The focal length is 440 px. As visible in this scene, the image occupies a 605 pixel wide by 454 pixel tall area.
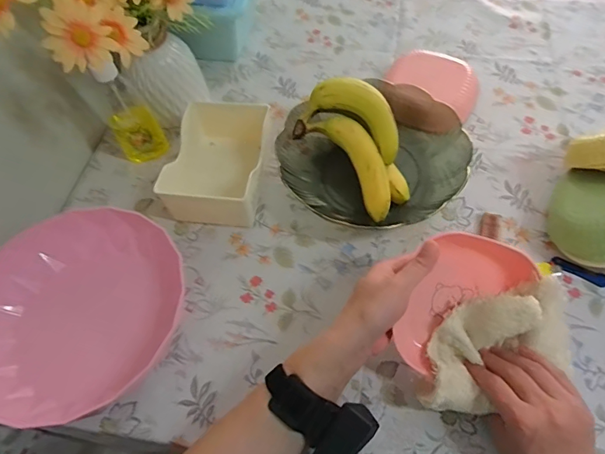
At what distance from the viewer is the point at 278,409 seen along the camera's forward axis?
386mm

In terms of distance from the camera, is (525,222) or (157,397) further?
(525,222)

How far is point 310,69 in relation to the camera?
72.7 cm

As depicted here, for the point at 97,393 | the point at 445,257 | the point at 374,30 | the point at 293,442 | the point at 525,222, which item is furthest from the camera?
the point at 374,30

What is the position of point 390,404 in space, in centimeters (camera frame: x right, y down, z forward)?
(9.0, 18.2, 45.1)

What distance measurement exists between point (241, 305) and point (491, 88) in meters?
0.503

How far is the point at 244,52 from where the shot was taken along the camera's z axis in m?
0.758

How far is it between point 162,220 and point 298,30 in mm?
430

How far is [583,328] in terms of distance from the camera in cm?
47.0

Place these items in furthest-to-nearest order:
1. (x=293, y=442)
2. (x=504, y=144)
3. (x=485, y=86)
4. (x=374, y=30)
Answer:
(x=374, y=30), (x=485, y=86), (x=504, y=144), (x=293, y=442)

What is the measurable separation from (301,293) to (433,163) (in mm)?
257

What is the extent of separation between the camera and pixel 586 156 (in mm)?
498

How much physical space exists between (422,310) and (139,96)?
477mm

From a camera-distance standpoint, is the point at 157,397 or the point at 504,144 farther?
the point at 504,144

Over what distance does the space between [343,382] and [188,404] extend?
173 mm

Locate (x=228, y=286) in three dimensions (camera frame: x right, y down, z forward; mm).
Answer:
(-88, 72, 533)

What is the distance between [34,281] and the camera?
535 mm

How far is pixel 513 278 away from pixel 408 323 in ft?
0.385

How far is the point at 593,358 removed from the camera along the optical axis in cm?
45.7

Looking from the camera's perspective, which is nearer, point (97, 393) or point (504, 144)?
point (97, 393)

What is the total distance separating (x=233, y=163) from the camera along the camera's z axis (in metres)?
0.636

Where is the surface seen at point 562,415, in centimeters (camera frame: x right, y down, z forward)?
(21.5, 15.6, 36.0)

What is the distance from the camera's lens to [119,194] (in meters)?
0.625
